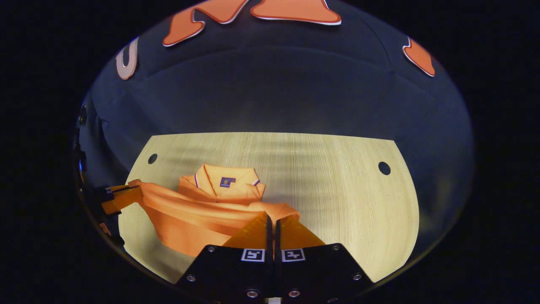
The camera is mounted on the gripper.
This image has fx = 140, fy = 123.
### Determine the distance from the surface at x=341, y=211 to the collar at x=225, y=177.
29.9 cm

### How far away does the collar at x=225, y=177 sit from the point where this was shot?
33.6 cm

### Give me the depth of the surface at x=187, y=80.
24.2 cm

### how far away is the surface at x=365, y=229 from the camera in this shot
20.6 cm

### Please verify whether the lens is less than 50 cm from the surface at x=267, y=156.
Yep

